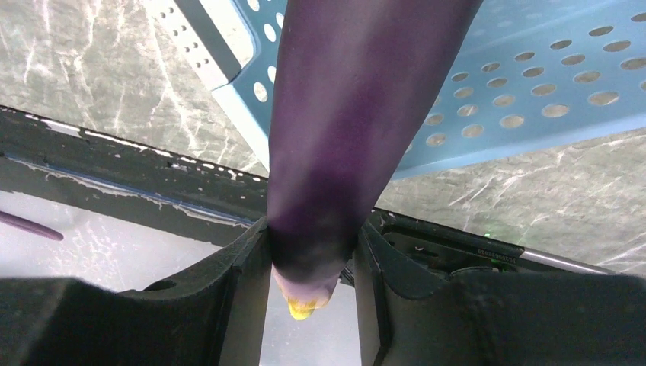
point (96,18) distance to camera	211 mm
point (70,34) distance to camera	222 mm
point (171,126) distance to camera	261 mm
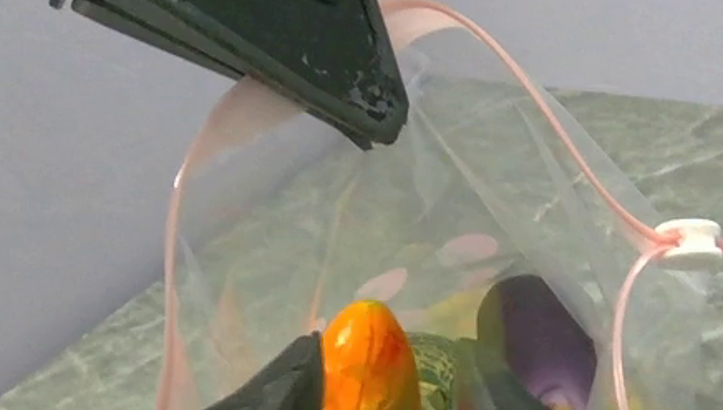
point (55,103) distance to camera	605 mm
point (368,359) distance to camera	248 mm
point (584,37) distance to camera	732 mm
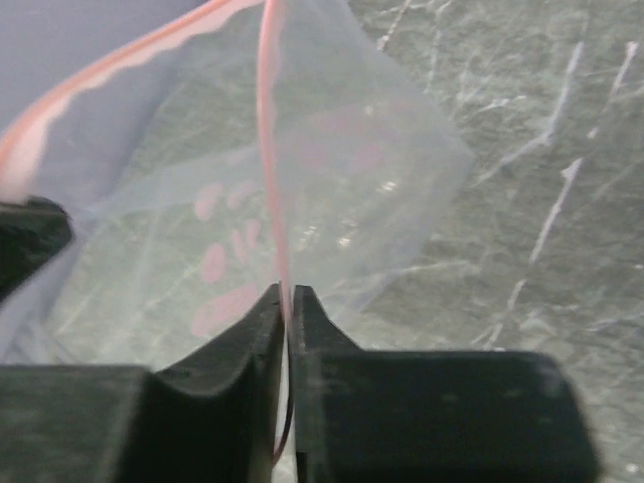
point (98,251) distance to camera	573 mm
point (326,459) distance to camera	30 mm
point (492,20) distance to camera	435 mm
